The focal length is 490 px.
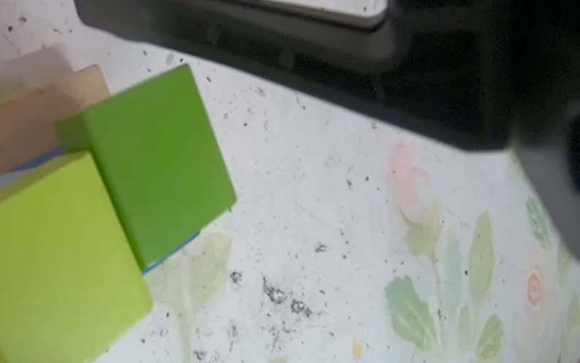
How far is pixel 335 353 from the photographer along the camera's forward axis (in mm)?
233

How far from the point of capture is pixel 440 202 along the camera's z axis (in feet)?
1.024

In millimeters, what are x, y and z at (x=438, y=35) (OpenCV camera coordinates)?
(19, -19, 77)

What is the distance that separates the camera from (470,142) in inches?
3.21

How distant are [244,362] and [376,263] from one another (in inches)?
3.67

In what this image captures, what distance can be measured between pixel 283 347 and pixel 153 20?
0.478 ft

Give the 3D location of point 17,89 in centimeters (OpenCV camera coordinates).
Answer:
(-7.6, -2.4, 12.5)

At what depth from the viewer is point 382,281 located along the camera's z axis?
263 millimetres

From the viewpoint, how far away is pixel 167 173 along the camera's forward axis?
9.4 cm

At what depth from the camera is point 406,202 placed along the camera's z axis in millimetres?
285

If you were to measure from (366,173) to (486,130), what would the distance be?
18.0 centimetres

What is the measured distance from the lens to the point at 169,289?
16.5 cm

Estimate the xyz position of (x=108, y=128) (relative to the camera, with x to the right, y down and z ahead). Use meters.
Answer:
(-0.032, -0.009, 0.084)

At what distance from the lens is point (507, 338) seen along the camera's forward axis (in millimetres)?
367

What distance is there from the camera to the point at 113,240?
0.084 m

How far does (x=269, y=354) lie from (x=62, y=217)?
139mm
